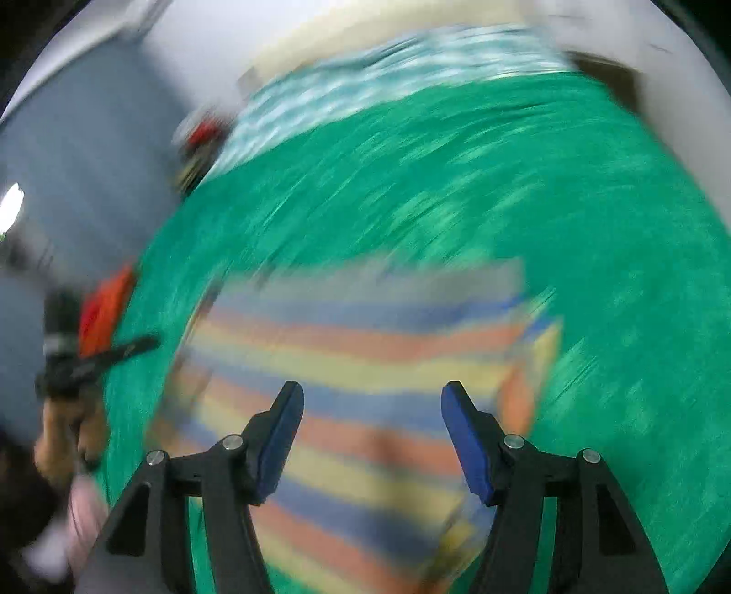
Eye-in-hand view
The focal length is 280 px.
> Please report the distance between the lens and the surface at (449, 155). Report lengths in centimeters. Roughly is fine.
33 centimeters
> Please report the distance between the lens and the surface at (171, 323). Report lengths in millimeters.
423 millimeters
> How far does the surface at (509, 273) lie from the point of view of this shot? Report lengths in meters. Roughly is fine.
0.20 meters
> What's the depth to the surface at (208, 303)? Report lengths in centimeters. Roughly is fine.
38 centimeters
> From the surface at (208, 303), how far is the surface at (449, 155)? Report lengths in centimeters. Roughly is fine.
41 centimeters
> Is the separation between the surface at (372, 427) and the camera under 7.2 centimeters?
No
